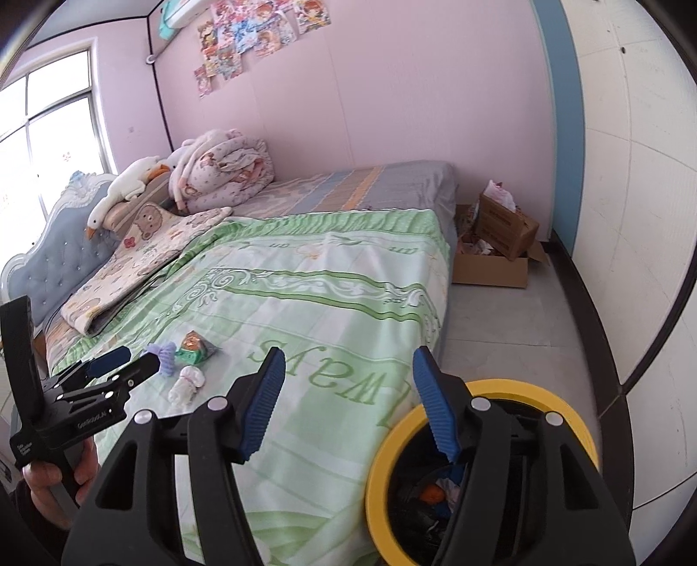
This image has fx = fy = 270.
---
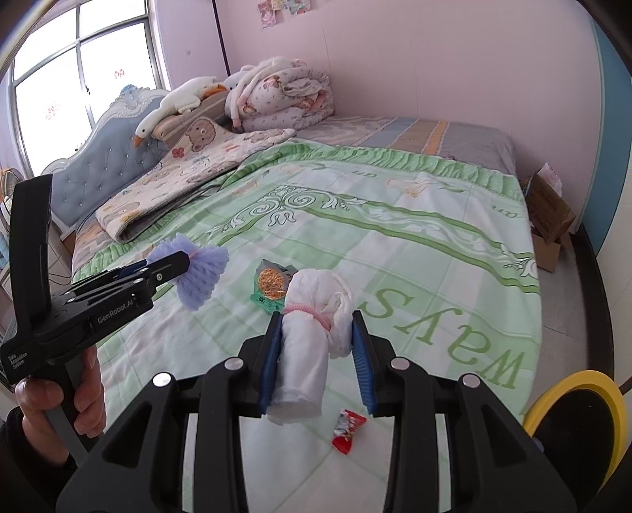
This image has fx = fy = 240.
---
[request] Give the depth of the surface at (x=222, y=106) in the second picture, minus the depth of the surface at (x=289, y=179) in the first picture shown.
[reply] -36.7 cm
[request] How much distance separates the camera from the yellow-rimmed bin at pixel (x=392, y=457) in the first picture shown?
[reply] 24.3 cm
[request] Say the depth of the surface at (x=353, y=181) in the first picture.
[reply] 125.6 cm
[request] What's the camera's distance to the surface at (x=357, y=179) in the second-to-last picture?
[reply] 129.0 cm
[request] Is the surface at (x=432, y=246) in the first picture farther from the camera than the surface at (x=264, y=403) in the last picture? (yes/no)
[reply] Yes
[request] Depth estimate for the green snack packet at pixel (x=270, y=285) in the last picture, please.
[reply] 29.3 cm
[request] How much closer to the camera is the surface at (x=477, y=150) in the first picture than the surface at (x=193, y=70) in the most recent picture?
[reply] 30.4 cm
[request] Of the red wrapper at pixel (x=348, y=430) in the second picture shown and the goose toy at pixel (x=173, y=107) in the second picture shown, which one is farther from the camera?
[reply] The goose toy
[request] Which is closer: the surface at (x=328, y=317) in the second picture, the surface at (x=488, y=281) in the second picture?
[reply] The surface at (x=328, y=317) in the second picture
